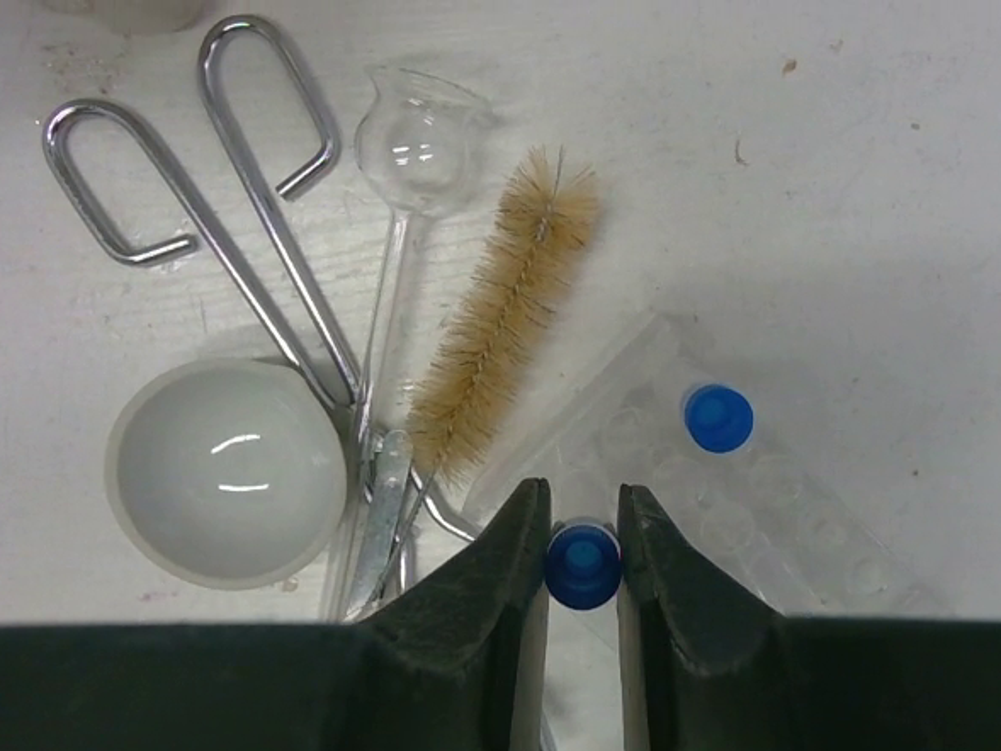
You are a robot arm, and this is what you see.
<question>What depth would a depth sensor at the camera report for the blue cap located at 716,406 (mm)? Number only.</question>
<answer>210</answer>
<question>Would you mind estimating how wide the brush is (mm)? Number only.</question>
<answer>26</answer>
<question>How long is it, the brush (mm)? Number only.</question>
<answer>99</answer>
